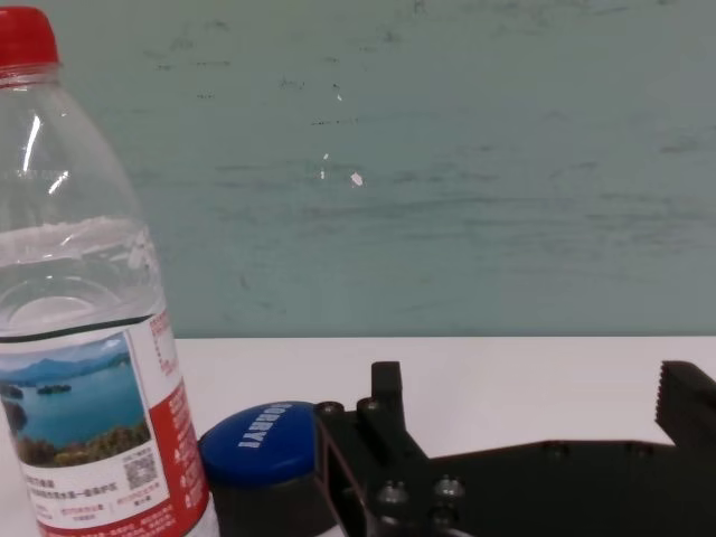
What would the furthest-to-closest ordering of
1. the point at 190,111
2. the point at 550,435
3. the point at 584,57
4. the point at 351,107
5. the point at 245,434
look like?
the point at 190,111, the point at 351,107, the point at 584,57, the point at 550,435, the point at 245,434

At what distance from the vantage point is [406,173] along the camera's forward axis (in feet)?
1.584

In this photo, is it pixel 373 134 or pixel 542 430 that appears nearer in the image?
pixel 542 430

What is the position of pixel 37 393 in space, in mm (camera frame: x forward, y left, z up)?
(221, 107, -37)

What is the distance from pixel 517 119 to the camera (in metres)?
0.449

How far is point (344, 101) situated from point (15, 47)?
0.931ft

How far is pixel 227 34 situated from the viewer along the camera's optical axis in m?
0.484

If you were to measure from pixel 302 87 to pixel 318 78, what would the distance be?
0.014 metres

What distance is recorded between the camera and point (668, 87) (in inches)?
16.46

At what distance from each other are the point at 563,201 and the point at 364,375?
0.180 metres

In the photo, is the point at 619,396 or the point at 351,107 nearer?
the point at 619,396

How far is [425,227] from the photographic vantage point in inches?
19.39

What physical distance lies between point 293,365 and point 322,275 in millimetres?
75

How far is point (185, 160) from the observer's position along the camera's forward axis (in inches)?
20.84

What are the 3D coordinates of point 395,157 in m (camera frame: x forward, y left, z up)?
(0.481, -0.020, 0.086)

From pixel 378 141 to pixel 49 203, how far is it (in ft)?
0.957

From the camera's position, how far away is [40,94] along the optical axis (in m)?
0.225

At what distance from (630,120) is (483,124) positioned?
9.1 cm

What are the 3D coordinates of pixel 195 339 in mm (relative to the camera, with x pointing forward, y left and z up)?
(578, 147, -52)

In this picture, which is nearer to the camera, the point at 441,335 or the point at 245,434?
the point at 245,434

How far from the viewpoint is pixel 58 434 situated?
226 mm

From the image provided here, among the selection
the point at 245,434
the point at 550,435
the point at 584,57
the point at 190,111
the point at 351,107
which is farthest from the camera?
the point at 190,111

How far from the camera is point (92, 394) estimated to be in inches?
8.84
